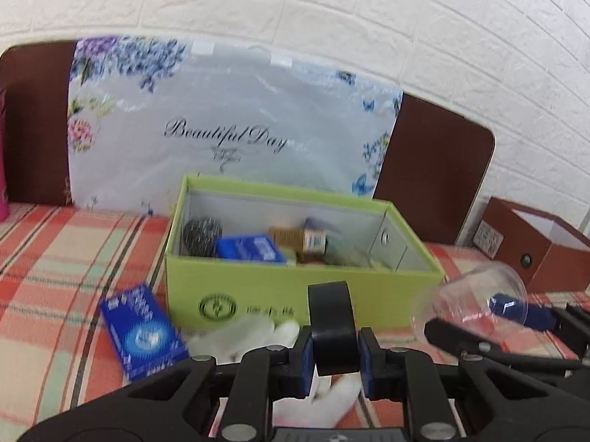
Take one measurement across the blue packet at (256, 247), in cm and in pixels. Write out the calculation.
Physical span ≈ 5.9 cm
Edges: (216, 245), (278, 249)
Apparent span = √((278 - 216)² + (249 - 245)²) = 62 px
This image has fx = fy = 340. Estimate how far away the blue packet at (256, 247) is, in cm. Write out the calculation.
Distance = focal length · physical span / apparent span = 340 · 5.9 / 62 = 32.4 cm
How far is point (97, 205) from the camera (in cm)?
41.5
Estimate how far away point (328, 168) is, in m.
0.489
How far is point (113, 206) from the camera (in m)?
0.424
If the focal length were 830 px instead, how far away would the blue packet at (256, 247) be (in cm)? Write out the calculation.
Distance = focal length · physical span / apparent span = 830 · 5.9 / 62 = 79.0 cm
